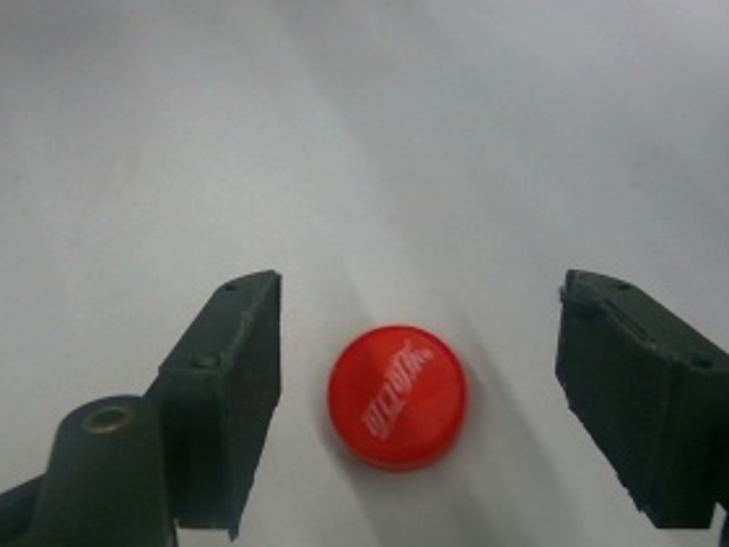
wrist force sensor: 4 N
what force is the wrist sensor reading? The wrist sensor reads 4 N.
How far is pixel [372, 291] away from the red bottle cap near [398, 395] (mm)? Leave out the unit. 30
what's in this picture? A round red bottle cap lies on a plain whitish surface between the two dark jaws of a gripper.
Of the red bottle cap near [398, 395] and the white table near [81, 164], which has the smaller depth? red bottle cap
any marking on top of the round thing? White stylized lettering
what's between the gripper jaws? A red bottle cap is between the jaws.
